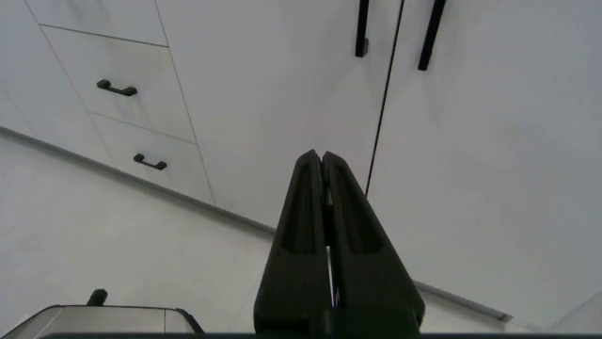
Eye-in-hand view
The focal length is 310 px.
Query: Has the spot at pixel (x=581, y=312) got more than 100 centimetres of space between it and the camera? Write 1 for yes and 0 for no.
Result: 0
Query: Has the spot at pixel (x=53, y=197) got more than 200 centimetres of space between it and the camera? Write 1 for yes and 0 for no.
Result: 0
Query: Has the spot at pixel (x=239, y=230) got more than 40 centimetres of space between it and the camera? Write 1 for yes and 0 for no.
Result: 1
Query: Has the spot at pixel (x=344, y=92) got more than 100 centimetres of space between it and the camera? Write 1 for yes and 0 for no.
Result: 0
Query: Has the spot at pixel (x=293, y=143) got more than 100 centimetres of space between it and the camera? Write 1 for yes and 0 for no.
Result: 0
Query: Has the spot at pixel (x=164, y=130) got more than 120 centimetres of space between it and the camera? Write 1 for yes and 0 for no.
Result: 0
